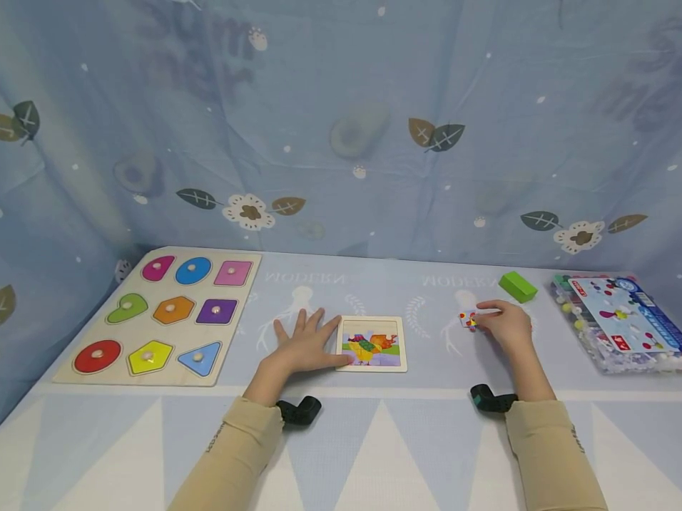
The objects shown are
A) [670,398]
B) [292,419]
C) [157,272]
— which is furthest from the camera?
[157,272]

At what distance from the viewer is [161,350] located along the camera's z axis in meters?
0.527

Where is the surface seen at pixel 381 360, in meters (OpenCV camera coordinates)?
(0.063, 0.180, 0.514)

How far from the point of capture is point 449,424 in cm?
44.2

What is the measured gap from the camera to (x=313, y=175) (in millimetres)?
575

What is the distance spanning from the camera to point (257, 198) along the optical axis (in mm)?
622

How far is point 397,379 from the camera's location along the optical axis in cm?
49.3

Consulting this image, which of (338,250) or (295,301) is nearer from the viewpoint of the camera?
(295,301)

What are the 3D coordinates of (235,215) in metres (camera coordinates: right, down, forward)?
(-0.197, -0.085, 0.651)

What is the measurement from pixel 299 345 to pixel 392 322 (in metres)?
0.181

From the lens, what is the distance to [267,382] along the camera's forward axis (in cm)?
42.1

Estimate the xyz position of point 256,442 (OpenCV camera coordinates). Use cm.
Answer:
(-9.3, 22.9, 37.8)

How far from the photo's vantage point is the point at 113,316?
581 millimetres

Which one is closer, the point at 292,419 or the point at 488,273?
the point at 292,419

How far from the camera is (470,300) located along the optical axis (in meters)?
0.610

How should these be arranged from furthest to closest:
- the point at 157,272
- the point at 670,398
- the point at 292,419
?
the point at 157,272
the point at 670,398
the point at 292,419

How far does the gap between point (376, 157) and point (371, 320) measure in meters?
0.301

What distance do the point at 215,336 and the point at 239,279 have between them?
13.2cm

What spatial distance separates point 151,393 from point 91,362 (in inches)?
4.51

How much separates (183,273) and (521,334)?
590mm

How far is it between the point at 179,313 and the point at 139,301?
80 millimetres

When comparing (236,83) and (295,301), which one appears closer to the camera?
(236,83)

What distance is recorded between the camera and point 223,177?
593 millimetres
